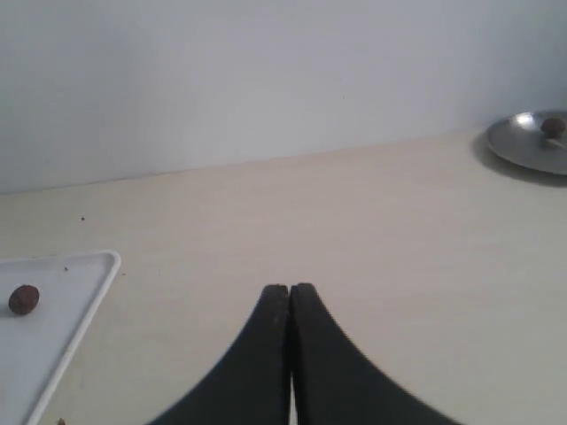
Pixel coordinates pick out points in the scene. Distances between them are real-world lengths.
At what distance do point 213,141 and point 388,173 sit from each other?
0.880 feet

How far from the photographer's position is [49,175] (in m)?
0.699

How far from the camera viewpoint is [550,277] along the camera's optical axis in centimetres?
38.8

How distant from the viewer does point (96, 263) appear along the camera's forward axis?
489 mm

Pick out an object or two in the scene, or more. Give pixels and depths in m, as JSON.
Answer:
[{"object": "round metal dish", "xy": [522, 147], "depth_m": 0.594}]

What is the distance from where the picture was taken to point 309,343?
3.37 inches

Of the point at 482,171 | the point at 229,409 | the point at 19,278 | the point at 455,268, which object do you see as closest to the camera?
the point at 229,409

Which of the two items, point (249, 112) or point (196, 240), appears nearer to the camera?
point (196, 240)

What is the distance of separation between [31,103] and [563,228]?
694 mm

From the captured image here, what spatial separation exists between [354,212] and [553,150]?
0.938 feet

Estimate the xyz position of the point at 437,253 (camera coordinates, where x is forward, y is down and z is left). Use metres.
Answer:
(0.433, 0.058, -0.153)

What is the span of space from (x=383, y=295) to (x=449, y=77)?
14.96 inches

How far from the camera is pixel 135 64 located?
0.609m

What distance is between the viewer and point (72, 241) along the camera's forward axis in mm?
537

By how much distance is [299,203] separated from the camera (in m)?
0.551

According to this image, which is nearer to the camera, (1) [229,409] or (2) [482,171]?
(1) [229,409]

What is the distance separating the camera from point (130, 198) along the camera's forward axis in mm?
622

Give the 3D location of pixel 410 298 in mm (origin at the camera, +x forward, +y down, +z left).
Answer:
(385, 91, -113)
